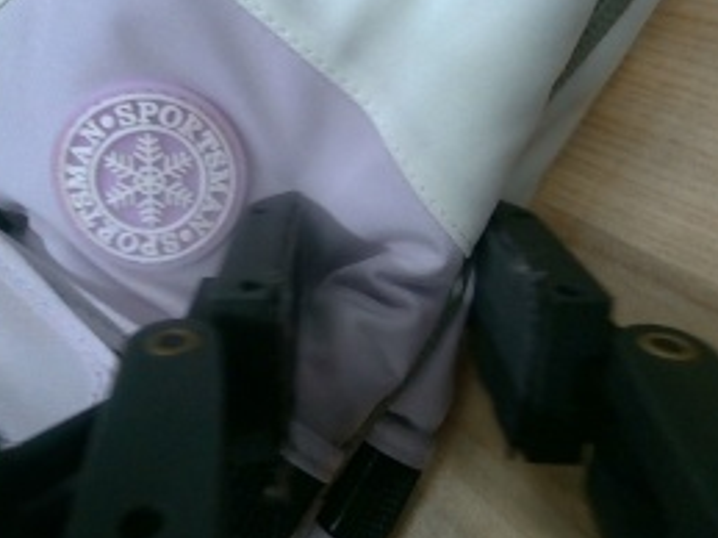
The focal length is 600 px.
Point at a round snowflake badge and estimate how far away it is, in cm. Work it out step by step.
Location: (148, 176)
Edges: (56, 177), (239, 177)
Apparent size = 239 - 56 = 183 px
True size ≈ 2.9 cm
Depth = focal length * true size / apparent size = 600 * 2.9 / 183 = 9.5 cm
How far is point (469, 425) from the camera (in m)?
0.099
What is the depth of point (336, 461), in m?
0.089
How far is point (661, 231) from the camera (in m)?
0.103
